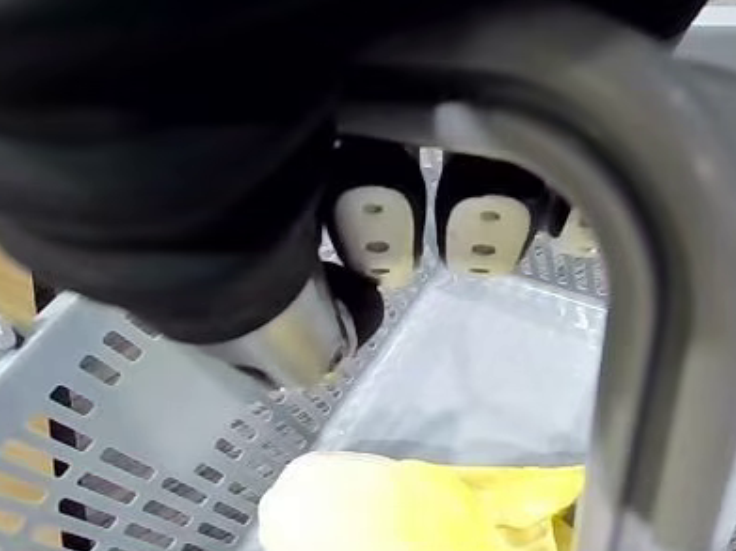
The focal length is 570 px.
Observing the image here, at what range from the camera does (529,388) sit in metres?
0.35

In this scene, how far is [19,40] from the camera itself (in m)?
0.04

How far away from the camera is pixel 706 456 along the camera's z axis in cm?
6.4

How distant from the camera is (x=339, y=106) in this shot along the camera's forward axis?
0.205 ft

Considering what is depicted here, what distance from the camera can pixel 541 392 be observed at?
1.141 feet

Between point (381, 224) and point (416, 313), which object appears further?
point (416, 313)

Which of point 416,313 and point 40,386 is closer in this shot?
point 40,386

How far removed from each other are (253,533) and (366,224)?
12.66 inches

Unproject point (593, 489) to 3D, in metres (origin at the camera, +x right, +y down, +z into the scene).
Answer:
(0.030, 0.029, 0.075)

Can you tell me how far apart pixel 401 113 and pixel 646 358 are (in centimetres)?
3.7

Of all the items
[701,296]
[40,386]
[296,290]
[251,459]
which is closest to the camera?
[701,296]

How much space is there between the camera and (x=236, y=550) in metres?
0.34

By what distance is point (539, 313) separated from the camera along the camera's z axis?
14.59 inches

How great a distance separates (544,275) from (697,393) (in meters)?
0.33

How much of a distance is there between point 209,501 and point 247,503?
0.084 feet

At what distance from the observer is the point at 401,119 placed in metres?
0.06

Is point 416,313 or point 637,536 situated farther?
point 416,313

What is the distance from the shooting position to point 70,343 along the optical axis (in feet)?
0.84

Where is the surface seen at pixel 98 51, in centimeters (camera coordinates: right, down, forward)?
(-2.1, -1.8, 4.6)

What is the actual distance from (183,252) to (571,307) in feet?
1.11

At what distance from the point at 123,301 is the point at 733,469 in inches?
3.05

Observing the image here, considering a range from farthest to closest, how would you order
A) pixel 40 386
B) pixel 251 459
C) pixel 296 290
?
pixel 251 459 → pixel 40 386 → pixel 296 290

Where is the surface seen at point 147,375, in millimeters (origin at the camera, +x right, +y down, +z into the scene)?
(-110, 50, 285)
